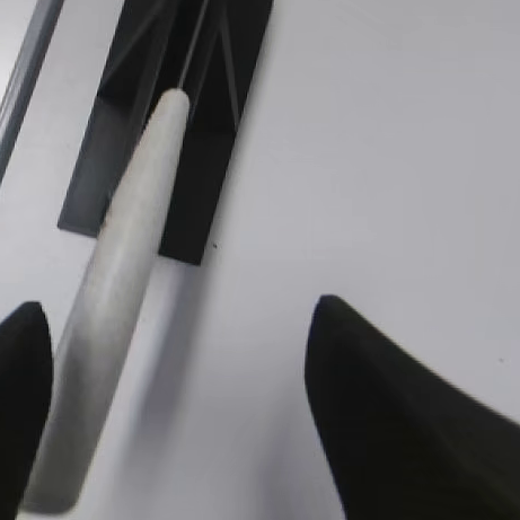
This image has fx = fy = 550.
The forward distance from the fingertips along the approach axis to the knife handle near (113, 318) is 27 mm.
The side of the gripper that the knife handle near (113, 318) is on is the left.
